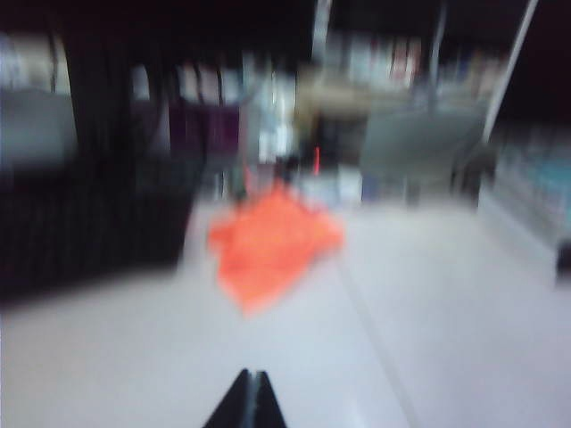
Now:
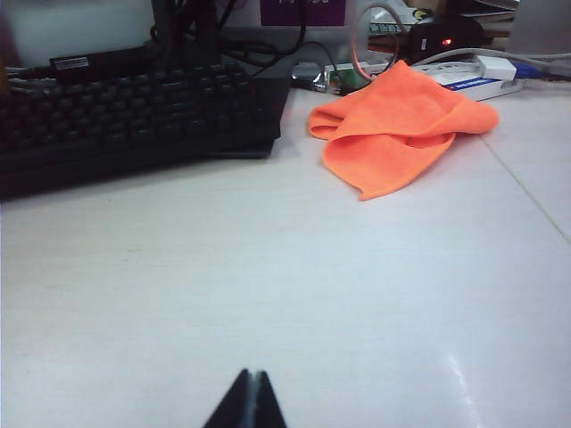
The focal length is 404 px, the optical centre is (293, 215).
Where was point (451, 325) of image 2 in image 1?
[291, 410]
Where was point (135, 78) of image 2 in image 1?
[61, 201]
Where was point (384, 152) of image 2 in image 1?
[261, 270]
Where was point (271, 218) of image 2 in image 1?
[173, 330]
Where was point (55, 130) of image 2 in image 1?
out of view
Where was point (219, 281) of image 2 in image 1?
[131, 388]
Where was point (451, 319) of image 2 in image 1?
[292, 406]
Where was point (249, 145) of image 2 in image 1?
[157, 262]
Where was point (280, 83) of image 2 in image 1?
[185, 195]
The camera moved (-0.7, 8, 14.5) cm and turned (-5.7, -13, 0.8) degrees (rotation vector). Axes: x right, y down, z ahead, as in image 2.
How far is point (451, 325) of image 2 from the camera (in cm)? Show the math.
Same point in image 1: (291, 410)
Lens distortion: small
Corrected for the turn = (291, 410) rotated by (5.7, 13, -0.8) degrees = (385, 366)
Shift in x = 385 - 451 = -66 px
Pixels from centre = 385 - 293 = 92 px
Depth = (focal length * move right - pixels from centre * move ahead) / shift = (404 * (-0.7) - 92 * 14.5) / (-66) = (-282.8 - 1334) / (-66) = -1616.8 / (-66) = 24.5 cm
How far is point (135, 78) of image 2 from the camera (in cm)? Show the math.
Same point in image 1: (61, 201)
Lens distortion: small
Corrected for the turn = (61, 201) rotated by (5.7, 13, -0.8) degrees = (169, 166)
Shift in y = 166 - 78 = 88 px
Pixels from centre = 166 - 215 = -49 px
Depth = (focal length * move down - pixels from centre * move ahead) / shift = (404 * 8 - (-49) * 14.5) / 88 = (3232 - (-710.5)) / 88 = 3942.5 / 88 = 44.8 cm
